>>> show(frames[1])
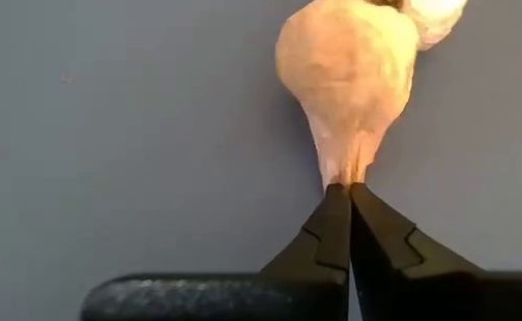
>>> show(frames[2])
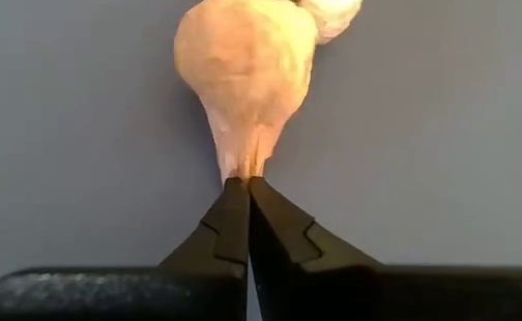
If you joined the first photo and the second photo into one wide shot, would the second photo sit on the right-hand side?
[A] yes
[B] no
A
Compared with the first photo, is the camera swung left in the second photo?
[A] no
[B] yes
A
